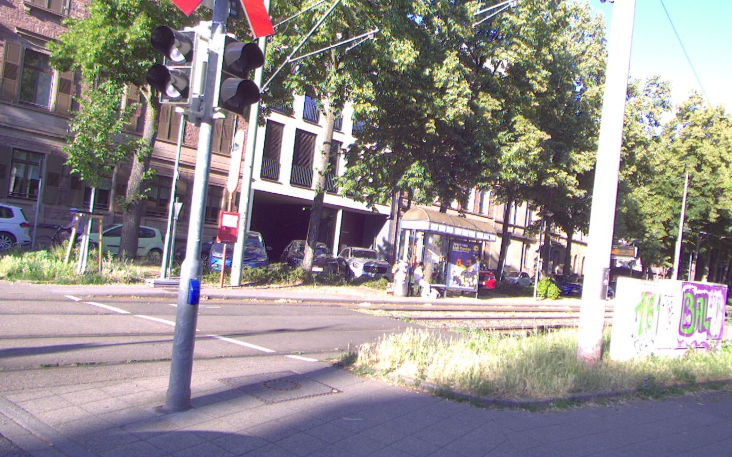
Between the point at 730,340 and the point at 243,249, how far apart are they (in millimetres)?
11747

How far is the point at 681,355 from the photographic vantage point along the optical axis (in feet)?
26.0

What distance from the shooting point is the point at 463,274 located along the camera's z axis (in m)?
20.1

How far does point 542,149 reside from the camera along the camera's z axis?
742 inches

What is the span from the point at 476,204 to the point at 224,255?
33.0 metres

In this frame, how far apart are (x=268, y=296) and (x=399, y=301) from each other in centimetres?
422

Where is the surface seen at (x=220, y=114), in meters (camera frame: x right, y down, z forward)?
(-1.09, -0.83, 4.17)

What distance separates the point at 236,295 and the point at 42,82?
696 inches

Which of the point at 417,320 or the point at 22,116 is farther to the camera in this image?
the point at 22,116

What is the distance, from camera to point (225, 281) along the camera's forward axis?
49.1 ft

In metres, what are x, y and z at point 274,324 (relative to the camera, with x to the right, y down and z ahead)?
(-1.54, 1.58, 9.14)

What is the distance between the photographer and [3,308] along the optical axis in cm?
818

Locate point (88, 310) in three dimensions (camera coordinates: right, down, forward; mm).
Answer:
(-4366, 1262, 8768)

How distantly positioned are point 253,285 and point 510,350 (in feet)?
32.4

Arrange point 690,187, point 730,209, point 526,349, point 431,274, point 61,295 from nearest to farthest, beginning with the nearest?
point 526,349
point 61,295
point 431,274
point 730,209
point 690,187

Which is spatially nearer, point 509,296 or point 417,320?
point 417,320

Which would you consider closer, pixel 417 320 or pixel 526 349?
pixel 526 349

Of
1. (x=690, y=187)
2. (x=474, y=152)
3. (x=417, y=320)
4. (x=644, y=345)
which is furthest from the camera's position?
(x=690, y=187)

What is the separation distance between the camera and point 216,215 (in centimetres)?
3159

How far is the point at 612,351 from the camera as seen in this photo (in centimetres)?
754

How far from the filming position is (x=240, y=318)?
9464mm

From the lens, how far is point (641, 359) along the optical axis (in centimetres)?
722

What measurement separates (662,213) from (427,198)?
28937 mm
